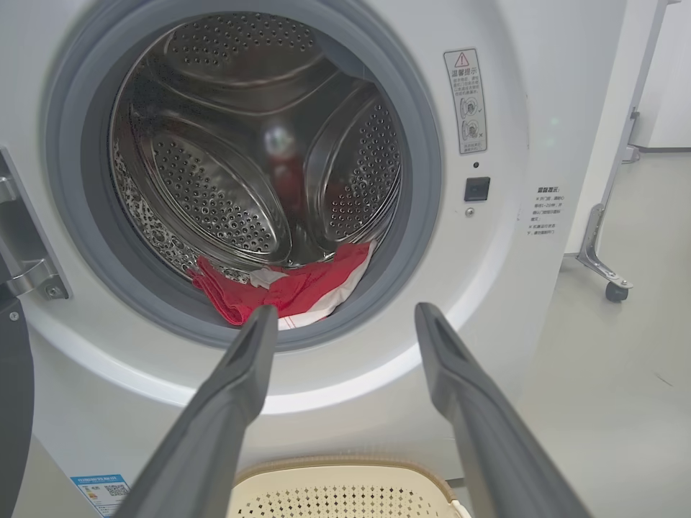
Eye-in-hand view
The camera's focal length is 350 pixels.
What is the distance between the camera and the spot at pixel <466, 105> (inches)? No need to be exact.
12in.
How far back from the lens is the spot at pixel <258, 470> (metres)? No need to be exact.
0.44m.
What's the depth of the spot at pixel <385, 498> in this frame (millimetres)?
434mm.
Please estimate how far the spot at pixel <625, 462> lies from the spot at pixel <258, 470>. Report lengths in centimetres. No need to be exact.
70cm.
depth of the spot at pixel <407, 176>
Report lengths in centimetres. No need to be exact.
32cm.
